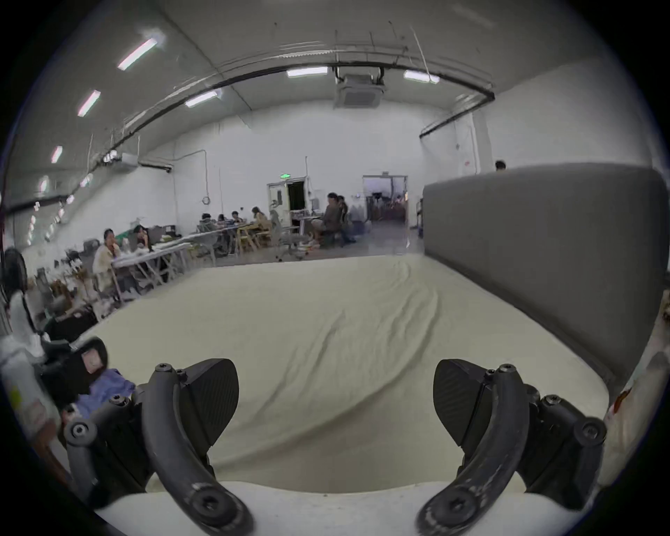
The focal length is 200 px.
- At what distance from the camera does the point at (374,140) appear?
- 6.35 metres
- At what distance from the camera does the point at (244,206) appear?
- 6.80 metres
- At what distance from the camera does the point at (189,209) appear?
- 6.60 metres
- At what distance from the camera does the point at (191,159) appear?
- 6.01 metres
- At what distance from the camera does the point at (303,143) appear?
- 6.30 metres
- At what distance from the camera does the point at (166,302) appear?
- 0.82 metres
